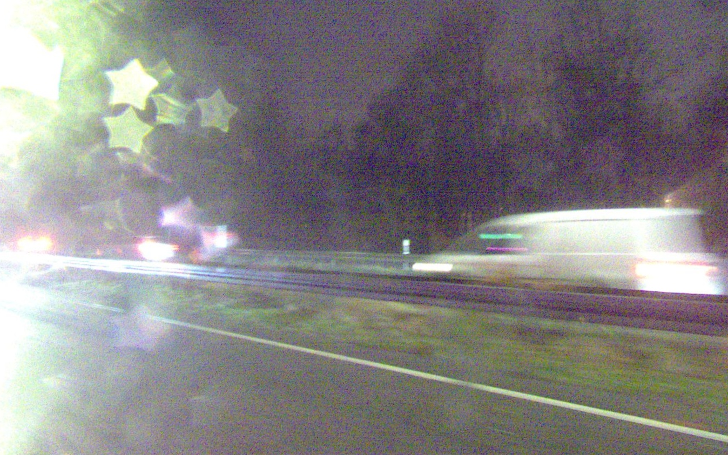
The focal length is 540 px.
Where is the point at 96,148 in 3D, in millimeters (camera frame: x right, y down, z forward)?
(-28175, -8137, 57304)

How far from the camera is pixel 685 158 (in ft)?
66.5

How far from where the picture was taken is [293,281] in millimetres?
8989

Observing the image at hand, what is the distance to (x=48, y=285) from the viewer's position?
15.1m

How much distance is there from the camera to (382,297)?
7.64m

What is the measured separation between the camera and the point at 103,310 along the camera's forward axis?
1015 cm

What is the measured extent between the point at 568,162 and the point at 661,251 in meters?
24.2

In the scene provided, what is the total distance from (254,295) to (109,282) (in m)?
5.83

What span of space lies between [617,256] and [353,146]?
1640 inches

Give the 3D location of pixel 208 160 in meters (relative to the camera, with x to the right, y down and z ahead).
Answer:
(-9.77, -4.10, 33.94)

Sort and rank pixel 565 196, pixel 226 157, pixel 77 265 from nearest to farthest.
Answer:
pixel 77 265
pixel 565 196
pixel 226 157

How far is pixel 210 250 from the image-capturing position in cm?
2975

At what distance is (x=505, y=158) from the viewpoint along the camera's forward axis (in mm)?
52233

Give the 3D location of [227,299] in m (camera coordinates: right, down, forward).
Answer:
(-2.55, 1.31, 10.16)

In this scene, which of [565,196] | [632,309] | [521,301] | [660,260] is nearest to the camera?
[632,309]

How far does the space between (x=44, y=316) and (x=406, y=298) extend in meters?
6.52

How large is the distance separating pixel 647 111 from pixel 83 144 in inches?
2006

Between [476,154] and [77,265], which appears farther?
[476,154]

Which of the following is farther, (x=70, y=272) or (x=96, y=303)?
(x=70, y=272)

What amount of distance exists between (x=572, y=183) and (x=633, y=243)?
2409 centimetres

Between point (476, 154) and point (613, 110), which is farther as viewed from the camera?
point (476, 154)

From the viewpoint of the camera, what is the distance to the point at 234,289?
1047cm

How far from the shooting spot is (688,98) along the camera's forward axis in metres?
54.6
